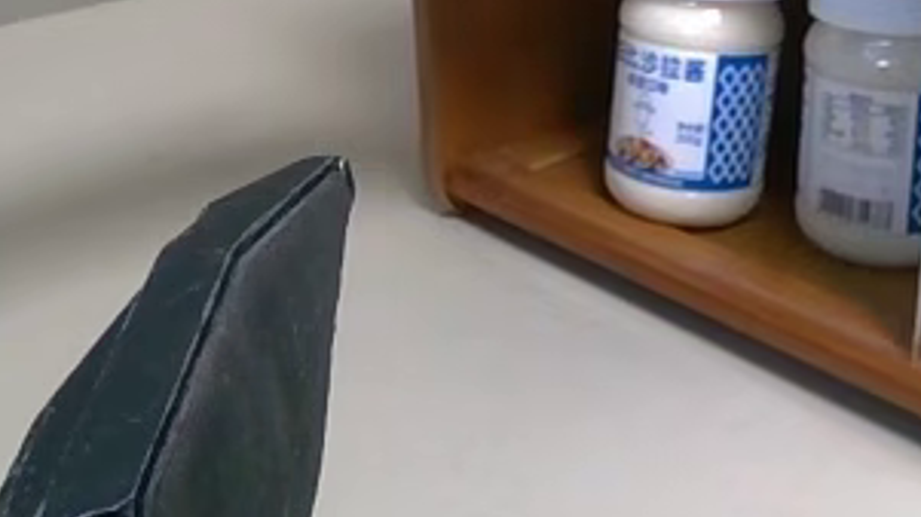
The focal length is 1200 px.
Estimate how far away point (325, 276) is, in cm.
10.3
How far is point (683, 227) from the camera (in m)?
0.416
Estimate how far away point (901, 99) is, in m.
0.363
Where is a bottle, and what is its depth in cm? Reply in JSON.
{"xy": [699, 13], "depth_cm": 39.0}
